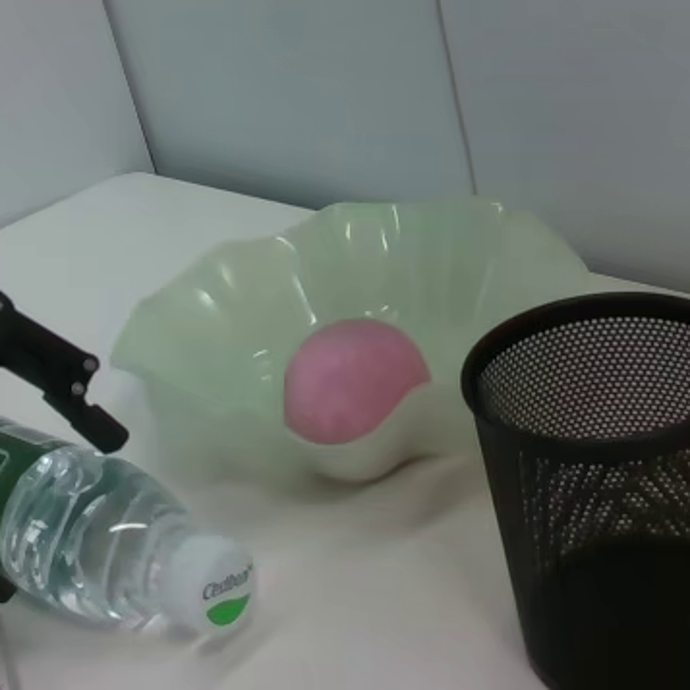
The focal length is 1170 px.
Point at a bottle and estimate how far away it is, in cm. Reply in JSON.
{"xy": [80, 522], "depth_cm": 44.3}
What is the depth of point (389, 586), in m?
0.436
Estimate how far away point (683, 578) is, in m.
0.332
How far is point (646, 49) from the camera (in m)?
0.540
